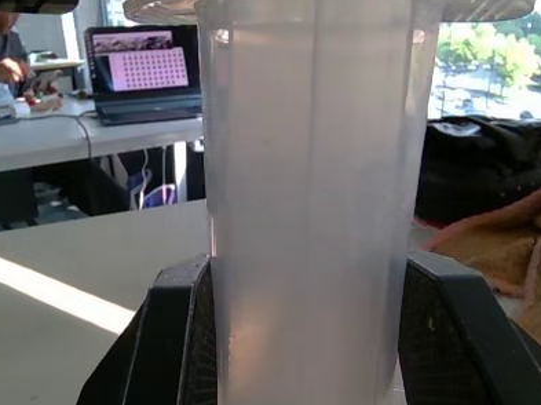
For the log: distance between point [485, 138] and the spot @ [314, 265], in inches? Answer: about 19.9 inches
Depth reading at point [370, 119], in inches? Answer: about 3.1 inches
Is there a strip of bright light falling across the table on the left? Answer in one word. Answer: Yes
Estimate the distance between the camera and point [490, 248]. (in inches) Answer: about 18.7 inches
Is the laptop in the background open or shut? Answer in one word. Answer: Open
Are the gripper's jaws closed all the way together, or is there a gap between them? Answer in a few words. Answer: Open, with a gap between them
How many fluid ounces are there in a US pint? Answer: There are 16 US fluid ounces in a US pint.
